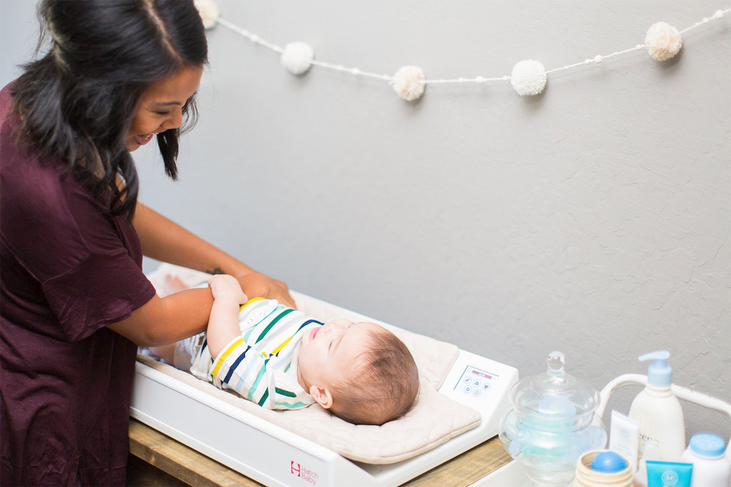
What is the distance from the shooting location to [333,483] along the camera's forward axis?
38.4 inches

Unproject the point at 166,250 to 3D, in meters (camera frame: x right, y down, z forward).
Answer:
(-0.46, 0.02, 1.51)

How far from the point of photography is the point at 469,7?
147 cm

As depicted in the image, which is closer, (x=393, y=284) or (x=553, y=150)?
(x=553, y=150)

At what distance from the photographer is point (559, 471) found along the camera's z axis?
101 cm

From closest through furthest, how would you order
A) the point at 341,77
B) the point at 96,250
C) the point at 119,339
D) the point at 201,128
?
the point at 96,250
the point at 119,339
the point at 341,77
the point at 201,128

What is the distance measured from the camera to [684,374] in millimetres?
1273

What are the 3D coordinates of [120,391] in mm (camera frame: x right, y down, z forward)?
(-463, 280, 1238)

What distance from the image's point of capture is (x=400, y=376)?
1.17m

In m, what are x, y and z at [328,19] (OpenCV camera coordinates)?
(-0.10, -0.60, 1.74)

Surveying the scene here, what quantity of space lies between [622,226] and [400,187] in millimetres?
578

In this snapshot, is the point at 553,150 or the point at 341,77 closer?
the point at 553,150

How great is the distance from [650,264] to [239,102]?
4.16 feet

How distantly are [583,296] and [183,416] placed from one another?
0.84 meters

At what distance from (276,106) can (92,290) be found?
1.02m

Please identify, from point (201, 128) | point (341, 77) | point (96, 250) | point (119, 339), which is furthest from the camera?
point (201, 128)

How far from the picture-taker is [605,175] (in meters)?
1.32

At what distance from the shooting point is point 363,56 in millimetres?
1688

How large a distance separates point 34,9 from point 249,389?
66.0 inches

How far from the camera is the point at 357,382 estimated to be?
1144 mm

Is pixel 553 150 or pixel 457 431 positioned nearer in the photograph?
pixel 457 431

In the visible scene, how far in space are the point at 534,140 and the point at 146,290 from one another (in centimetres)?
85

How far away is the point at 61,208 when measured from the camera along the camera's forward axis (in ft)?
3.17
